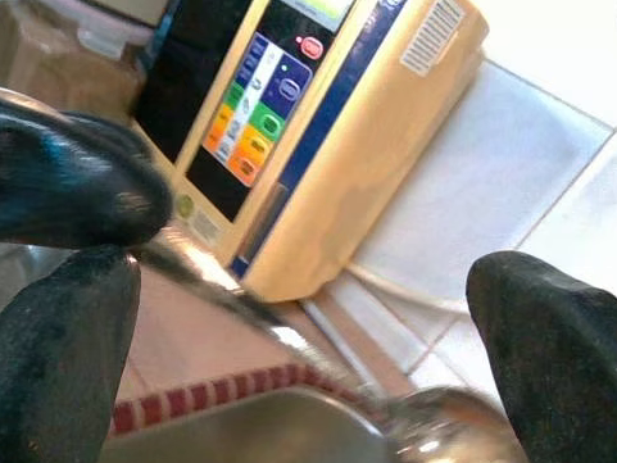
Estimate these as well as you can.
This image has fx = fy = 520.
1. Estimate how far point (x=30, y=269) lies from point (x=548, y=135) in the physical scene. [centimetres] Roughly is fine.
41 centimetres
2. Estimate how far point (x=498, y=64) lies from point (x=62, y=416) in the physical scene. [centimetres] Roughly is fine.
48 centimetres
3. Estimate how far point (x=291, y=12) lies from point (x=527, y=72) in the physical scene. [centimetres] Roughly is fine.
21 centimetres
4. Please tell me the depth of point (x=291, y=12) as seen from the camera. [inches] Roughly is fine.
15 inches
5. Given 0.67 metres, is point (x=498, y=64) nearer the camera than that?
yes
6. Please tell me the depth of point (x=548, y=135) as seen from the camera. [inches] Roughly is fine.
17 inches
